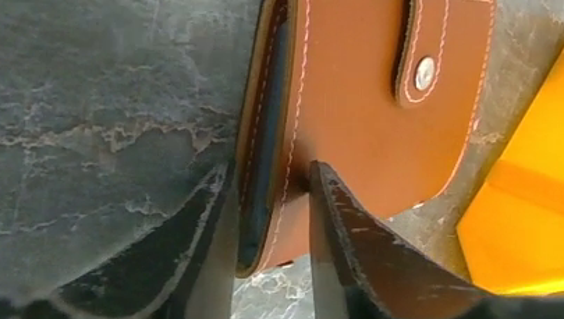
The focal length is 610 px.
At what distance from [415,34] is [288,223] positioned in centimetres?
6.0

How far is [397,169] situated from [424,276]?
10.9cm

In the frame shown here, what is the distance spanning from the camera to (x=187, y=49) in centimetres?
12.7

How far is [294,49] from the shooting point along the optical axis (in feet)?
0.438

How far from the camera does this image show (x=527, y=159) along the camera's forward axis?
0.287 m

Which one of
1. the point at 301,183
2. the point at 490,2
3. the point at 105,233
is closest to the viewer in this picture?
the point at 105,233

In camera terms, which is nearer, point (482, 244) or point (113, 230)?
point (113, 230)

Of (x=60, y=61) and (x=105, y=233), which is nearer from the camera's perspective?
(x=60, y=61)

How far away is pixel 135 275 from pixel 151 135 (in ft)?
0.175

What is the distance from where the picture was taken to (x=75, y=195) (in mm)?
120

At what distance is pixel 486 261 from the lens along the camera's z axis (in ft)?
0.882

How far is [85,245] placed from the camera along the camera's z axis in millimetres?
126

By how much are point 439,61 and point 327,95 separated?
46 mm

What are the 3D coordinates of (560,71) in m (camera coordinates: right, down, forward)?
(0.147, -0.047, 0.316)

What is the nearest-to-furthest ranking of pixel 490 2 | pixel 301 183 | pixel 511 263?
pixel 301 183, pixel 490 2, pixel 511 263

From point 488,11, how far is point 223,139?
0.334ft

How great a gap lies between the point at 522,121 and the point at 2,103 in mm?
264

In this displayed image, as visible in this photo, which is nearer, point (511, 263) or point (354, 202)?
point (354, 202)

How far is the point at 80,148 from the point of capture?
0.116m

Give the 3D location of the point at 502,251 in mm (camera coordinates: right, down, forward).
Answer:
(95, 39, 267)

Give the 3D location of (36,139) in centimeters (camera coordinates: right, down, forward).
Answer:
(-4.4, -0.4, 10.9)

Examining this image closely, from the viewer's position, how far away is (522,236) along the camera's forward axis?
0.267 meters

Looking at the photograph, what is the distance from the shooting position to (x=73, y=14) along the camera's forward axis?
105mm
